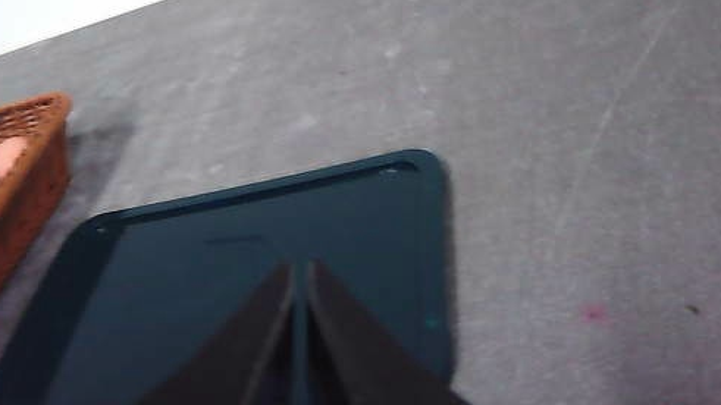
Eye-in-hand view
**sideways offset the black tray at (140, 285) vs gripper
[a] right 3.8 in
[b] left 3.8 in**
[b]

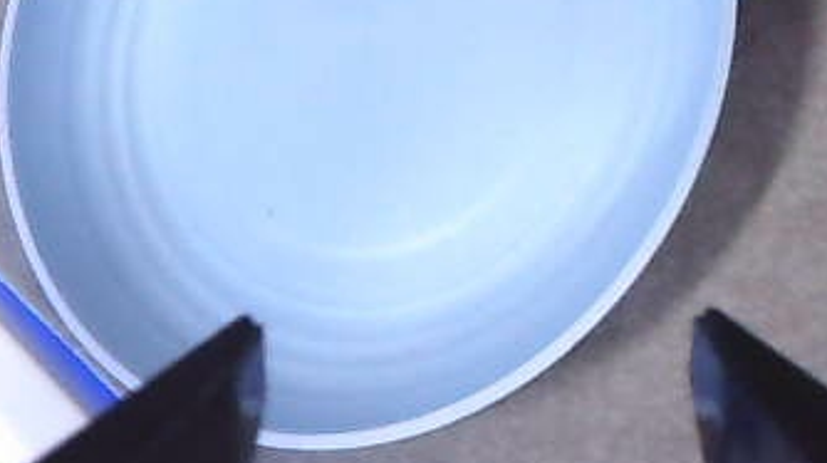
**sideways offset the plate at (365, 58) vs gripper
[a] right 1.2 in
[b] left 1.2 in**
[b]

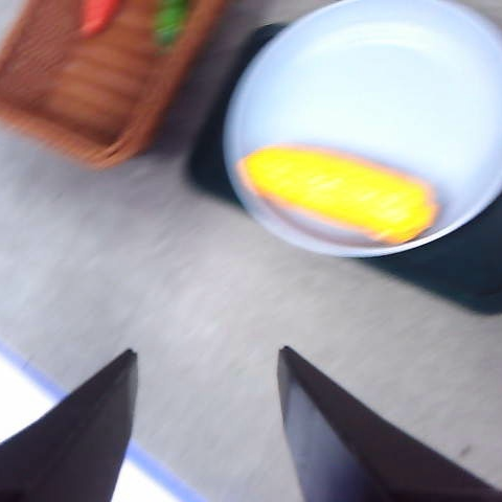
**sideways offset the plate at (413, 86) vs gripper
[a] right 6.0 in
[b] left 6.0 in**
[a]

